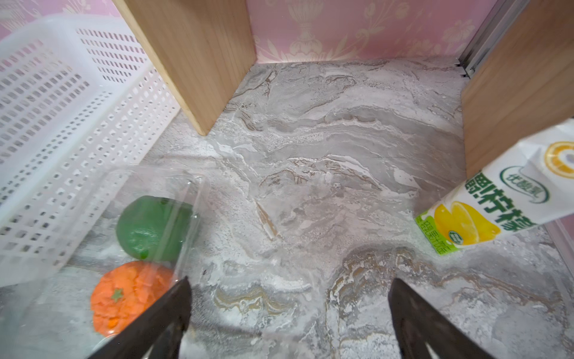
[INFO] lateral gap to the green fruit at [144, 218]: Left by 0.142 m
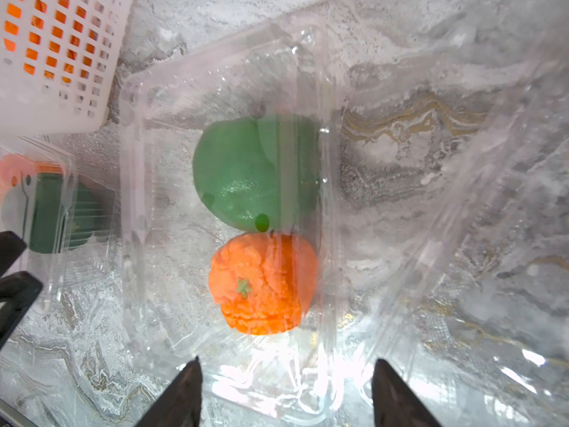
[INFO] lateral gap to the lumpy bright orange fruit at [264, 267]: Left by 0.010 m
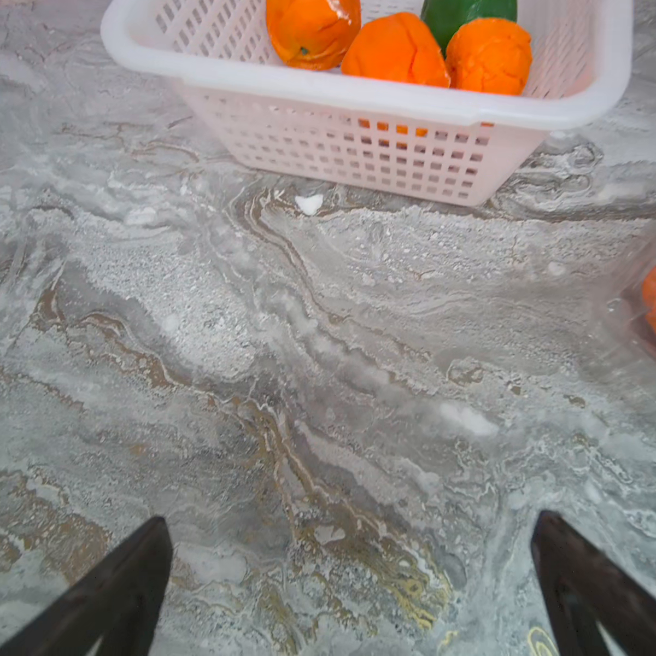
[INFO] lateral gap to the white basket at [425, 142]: Right by 0.039 m
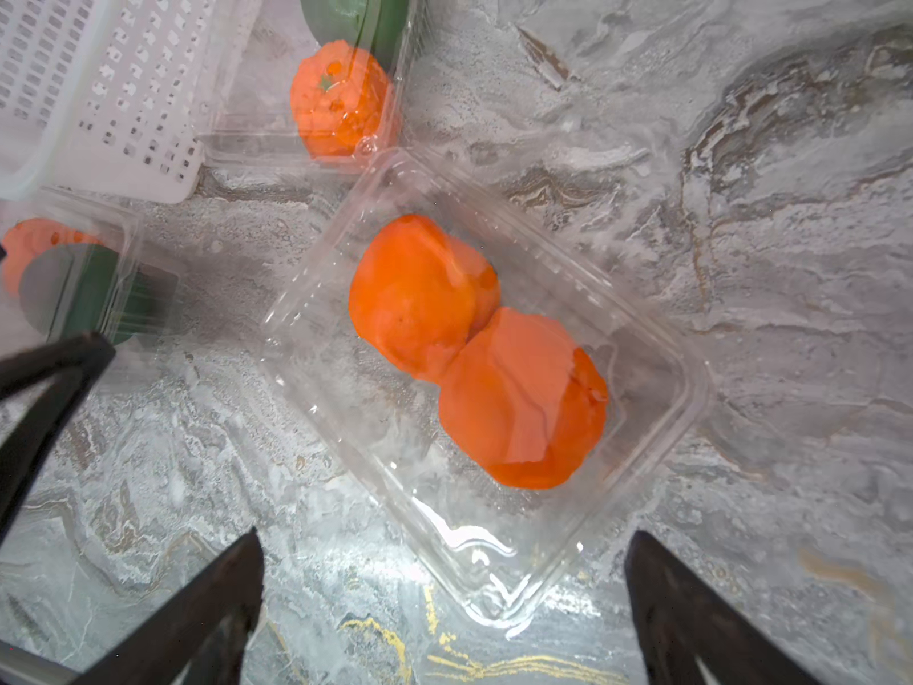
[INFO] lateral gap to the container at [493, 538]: Right by 0.029 m
